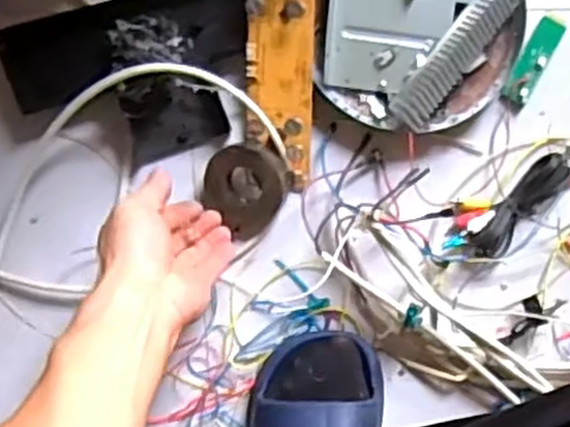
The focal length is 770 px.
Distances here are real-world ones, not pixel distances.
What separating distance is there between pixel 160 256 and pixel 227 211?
0.479ft

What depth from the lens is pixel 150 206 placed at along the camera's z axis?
0.581 metres

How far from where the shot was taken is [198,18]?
716 millimetres

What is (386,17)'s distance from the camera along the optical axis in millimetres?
674

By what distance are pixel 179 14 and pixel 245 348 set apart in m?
0.293

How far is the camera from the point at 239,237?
69.0cm

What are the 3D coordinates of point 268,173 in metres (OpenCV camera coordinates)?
(-0.011, -0.033, 0.665)

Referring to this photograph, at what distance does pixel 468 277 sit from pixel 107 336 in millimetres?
332

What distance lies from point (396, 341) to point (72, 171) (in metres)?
0.311

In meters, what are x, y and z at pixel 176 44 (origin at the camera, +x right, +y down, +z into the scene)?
(-0.080, -0.130, 0.654)

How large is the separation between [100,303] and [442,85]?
0.330 metres

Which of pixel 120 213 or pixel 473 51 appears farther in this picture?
pixel 473 51

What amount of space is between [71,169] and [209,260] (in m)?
0.154

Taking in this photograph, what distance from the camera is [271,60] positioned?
0.670 meters

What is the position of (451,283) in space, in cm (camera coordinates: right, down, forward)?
(15.0, 6.3, 68.0)

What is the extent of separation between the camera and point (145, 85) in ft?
2.169

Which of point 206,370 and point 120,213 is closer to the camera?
point 120,213

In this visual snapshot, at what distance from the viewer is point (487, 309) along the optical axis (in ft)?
2.223

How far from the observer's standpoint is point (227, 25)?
71.6cm

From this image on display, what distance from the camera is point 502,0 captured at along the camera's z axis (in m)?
0.649
